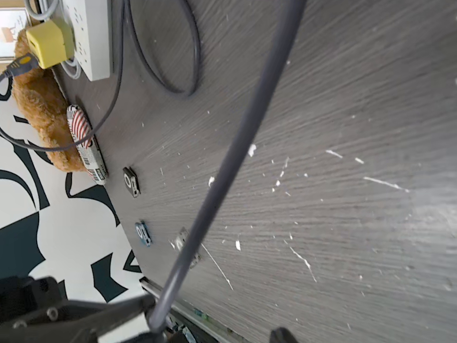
| the yellow adapter near (50, 38) width estimate (meters) | 0.05 |
